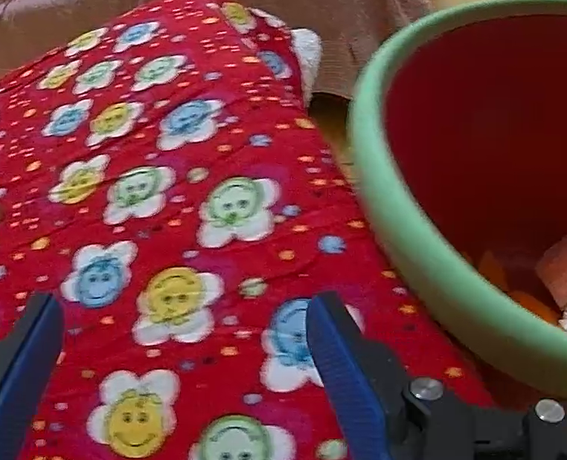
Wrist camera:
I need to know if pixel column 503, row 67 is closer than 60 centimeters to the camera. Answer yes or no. yes
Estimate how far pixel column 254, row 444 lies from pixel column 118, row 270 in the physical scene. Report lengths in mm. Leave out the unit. 105
